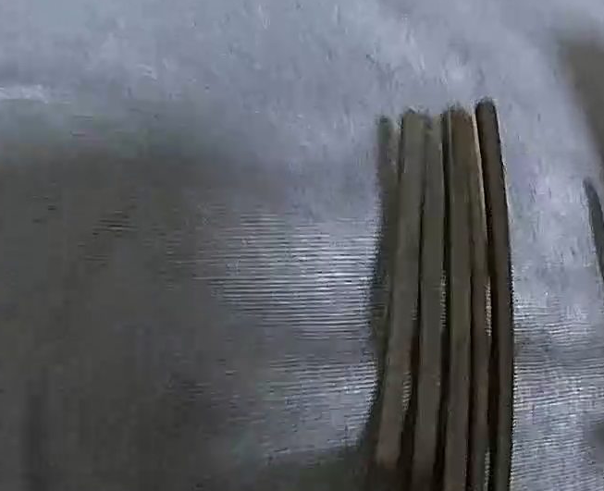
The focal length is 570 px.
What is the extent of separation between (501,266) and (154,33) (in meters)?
0.131

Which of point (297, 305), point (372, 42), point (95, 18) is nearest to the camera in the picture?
point (297, 305)

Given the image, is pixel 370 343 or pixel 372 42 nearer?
pixel 370 343

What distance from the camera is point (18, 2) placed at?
6.65 inches

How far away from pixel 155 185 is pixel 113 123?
0.025 m

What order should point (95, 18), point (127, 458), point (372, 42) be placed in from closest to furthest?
point (127, 458) < point (95, 18) < point (372, 42)

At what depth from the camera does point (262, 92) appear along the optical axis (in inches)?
6.86

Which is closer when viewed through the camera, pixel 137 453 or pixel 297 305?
pixel 137 453

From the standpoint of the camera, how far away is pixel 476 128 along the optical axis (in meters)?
0.182

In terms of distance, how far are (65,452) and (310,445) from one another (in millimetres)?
62

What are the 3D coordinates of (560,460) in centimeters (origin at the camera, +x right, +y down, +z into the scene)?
(8.1, 6.2, 15.4)

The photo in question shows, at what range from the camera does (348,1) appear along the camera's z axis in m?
0.201

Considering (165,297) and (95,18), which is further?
(95,18)

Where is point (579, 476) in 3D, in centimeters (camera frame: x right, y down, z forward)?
(9.0, 6.8, 15.4)

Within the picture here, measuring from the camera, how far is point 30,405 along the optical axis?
0.124 meters

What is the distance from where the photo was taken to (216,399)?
0.136m

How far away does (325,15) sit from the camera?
0.640 ft

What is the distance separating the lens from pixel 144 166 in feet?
0.508

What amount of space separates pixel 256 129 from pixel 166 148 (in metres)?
0.028

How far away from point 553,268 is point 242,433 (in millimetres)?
116

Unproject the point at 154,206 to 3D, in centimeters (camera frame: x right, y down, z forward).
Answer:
(-4.0, -1.1, 15.1)

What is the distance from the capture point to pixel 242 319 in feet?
0.477

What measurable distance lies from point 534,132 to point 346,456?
0.455 ft
